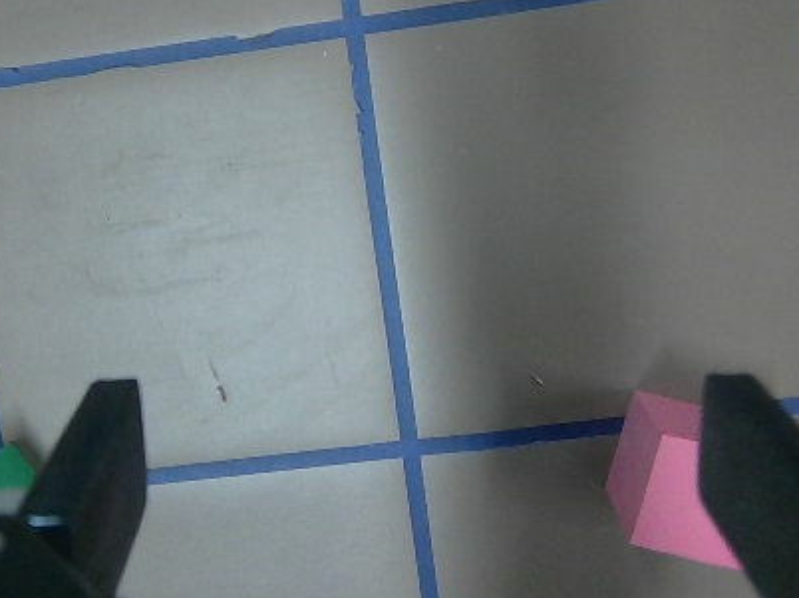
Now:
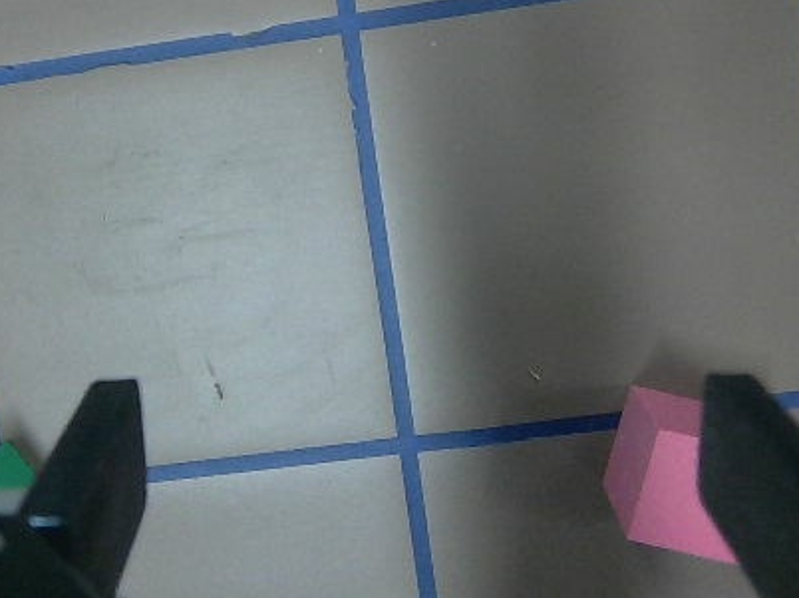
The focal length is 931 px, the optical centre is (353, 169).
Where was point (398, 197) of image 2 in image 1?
[402, 200]
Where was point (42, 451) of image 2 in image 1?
[44, 452]
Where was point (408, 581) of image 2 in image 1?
[410, 584]
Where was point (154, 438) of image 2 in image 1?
[155, 439]
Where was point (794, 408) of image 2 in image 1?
[797, 413]
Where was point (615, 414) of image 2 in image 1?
[618, 418]
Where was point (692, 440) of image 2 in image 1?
[694, 443]
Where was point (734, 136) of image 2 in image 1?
[738, 141]
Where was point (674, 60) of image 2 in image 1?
[679, 65]
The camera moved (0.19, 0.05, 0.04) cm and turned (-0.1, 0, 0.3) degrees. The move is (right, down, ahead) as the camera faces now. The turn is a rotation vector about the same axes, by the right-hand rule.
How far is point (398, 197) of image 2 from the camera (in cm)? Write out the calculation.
Match in image 1: (402, 200)
Lens distortion: small
Corrected for the turn = (402, 200) rotated by (0.1, 0, -0.3) degrees = (402, 198)
Disparity in x = 402 − 398 = 4 px, too small to triangulate
Depth ≈ 50.5 cm
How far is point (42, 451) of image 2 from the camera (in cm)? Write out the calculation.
Match in image 1: (44, 452)
Lens distortion: small
Corrected for the turn = (44, 452) rotated by (0.1, 0, -0.3) degrees = (46, 452)
Disparity in x = 46 − 42 = 4 px, too small to triangulate
Depth ≈ 53.6 cm
